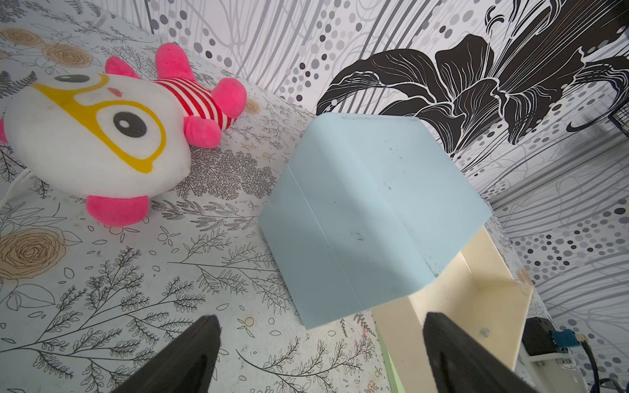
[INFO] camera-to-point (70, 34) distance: 11.2 inches.
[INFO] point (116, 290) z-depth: 7.3 inches.
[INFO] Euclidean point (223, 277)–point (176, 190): 4.2 inches.
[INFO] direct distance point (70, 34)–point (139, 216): 11.1 inches.
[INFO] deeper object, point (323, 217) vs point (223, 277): Point (223, 277).
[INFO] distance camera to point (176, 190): 9.8 inches.
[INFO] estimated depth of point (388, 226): 5.4 inches.
